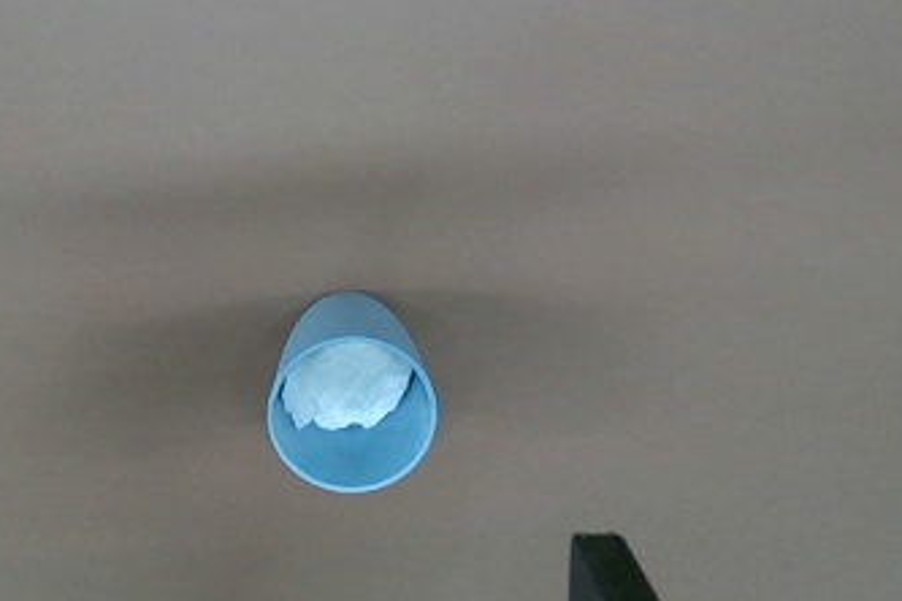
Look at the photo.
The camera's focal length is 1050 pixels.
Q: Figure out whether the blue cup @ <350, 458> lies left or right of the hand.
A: right
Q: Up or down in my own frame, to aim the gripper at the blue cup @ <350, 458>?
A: down
